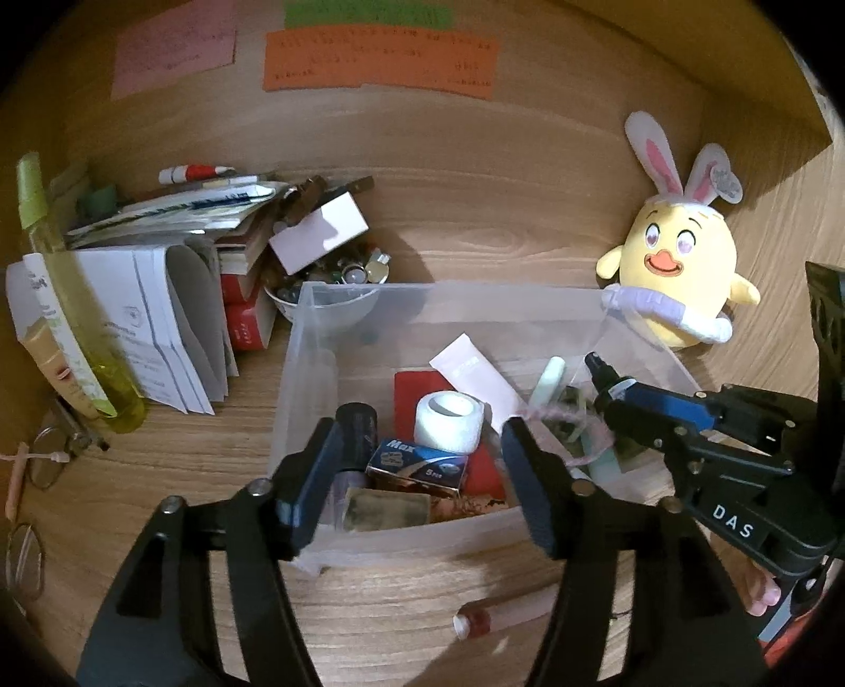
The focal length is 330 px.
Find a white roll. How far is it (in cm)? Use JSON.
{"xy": [450, 418], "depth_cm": 17.2}
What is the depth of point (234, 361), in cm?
22.8
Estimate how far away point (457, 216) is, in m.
0.32
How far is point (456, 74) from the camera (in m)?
0.22
